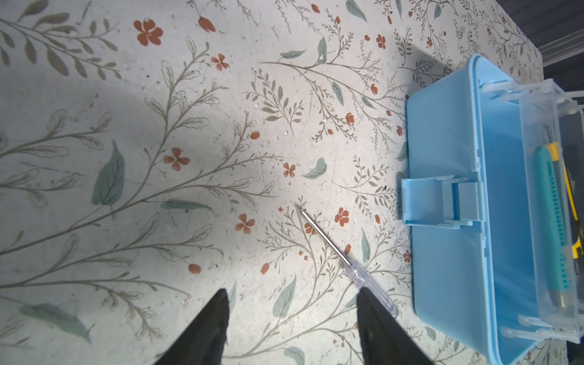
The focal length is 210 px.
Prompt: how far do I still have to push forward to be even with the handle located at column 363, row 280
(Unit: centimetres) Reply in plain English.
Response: Moving straight along its axis, the tool tip reaches the level of the handle located at column 363, row 280 after 7.4 cm.

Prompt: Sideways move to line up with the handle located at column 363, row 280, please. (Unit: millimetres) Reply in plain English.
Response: The left/right gap between the gripper fingers and the handle located at column 363, row 280 measures 71 mm to the right.

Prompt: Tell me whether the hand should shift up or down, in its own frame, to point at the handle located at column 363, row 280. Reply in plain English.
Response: To aim directly at the handle located at column 363, row 280, the end effector must shift, in its own frame, down.

